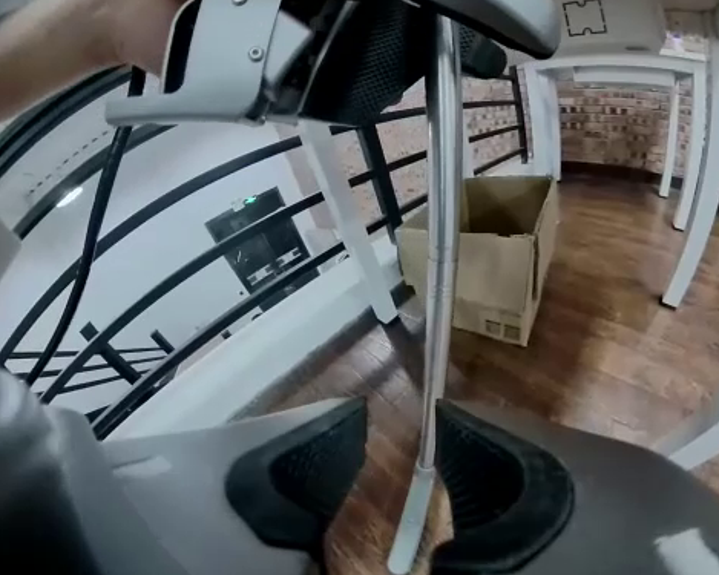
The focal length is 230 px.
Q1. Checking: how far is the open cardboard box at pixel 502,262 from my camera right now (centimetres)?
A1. 33.9 cm

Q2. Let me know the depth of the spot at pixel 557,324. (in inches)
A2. 17.3 in

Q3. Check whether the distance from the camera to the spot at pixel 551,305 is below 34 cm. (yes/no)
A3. no

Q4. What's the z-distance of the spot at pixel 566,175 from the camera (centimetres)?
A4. 113.5 cm

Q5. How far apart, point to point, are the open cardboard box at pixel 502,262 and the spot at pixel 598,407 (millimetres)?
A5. 346 mm

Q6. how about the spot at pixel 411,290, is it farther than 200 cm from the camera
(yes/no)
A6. no

